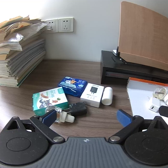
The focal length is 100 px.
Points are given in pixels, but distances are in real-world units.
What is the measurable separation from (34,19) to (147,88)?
0.605 m

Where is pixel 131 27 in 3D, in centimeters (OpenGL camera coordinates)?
(18.8, 23.3, -30.7)

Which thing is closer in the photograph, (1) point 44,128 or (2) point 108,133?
(1) point 44,128

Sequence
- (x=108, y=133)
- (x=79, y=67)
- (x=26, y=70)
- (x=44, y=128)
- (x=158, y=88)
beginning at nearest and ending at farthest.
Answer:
(x=44, y=128), (x=108, y=133), (x=158, y=88), (x=26, y=70), (x=79, y=67)

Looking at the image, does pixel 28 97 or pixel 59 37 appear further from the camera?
pixel 59 37

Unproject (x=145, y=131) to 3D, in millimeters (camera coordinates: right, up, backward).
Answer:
(48, -37, -57)

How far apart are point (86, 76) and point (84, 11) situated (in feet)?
1.099

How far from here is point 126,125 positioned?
0.098 metres

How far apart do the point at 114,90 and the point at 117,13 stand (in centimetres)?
38.7

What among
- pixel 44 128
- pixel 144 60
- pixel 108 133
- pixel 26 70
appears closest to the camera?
pixel 44 128

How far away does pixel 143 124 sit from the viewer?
0.080m

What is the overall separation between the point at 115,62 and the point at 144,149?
1.147 feet

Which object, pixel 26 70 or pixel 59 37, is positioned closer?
pixel 26 70

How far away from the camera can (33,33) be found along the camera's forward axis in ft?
1.049

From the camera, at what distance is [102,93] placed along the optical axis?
29.6 centimetres

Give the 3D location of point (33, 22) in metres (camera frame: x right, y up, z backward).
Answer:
(-0.236, 0.289, -0.340)

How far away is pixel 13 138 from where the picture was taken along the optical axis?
0.158ft

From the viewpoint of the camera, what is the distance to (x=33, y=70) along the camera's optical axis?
45.1 cm

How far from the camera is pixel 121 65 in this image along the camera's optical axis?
34.0cm

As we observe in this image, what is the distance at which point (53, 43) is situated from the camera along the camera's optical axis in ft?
1.670

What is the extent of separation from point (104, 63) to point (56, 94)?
0.199 m

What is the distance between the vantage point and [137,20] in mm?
288

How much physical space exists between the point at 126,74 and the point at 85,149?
386 millimetres
